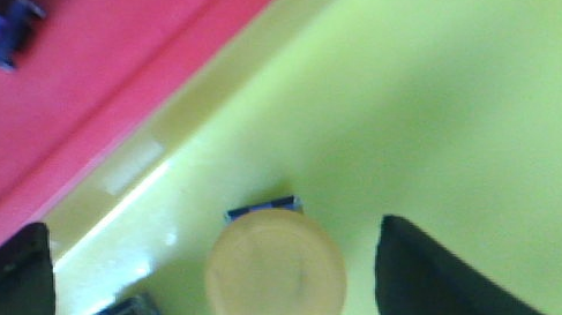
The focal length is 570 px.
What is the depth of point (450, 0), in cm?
23.2
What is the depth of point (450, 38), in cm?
23.0
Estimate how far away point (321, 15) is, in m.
0.234
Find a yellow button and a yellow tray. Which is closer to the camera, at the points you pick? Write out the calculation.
Yellow button: at (276, 277), depth ~ 15.2 cm
Yellow tray: at (409, 85), depth ~ 22.9 cm
Compare the depths: 15.2 < 22.9
Closer: yellow button
